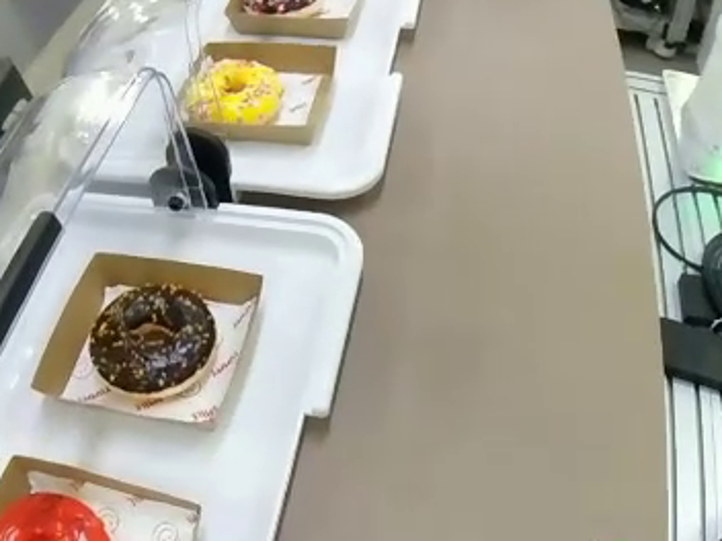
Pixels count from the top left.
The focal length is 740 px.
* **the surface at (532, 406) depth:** 0.55 m
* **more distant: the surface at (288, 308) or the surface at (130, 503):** the surface at (288, 308)
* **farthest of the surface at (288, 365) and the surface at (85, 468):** the surface at (288, 365)
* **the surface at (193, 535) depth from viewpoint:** 0.43 m
